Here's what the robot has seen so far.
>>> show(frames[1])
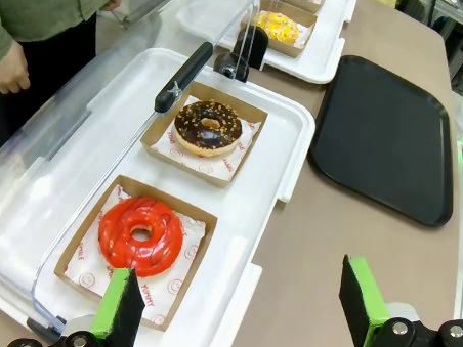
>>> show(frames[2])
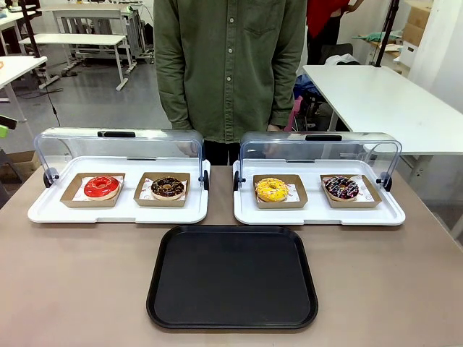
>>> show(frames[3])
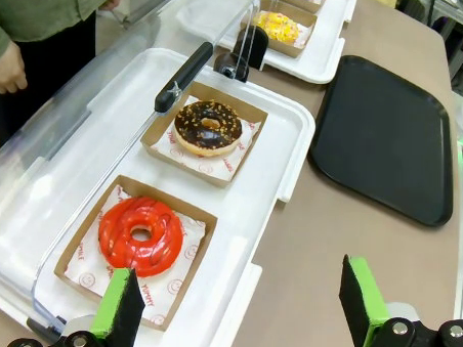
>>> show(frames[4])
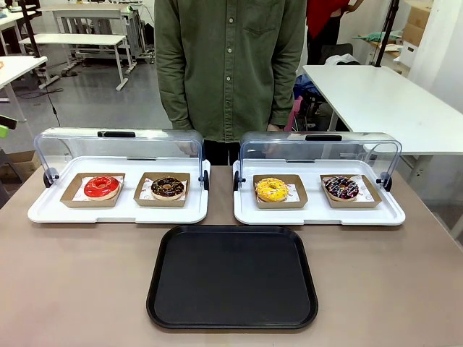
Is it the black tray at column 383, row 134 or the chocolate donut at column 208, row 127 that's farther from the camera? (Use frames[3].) The black tray is more distant.
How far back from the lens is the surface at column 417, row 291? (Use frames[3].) The camera is 45.3 cm from the surface at column 417, row 291.
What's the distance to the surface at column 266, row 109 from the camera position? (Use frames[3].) Its depth is about 57.9 cm.
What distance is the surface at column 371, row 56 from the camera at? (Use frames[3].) About 75.0 cm.
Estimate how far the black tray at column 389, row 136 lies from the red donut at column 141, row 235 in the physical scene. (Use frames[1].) Looks like 45.2 cm.
